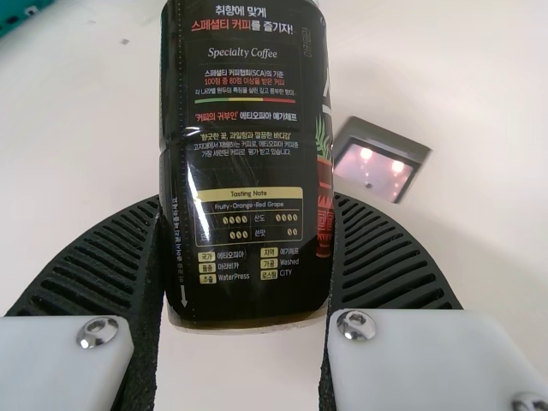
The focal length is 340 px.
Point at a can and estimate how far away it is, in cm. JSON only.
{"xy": [246, 128], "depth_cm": 9.6}
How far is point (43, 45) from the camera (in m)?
0.331
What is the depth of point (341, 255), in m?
0.091
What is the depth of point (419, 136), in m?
0.235
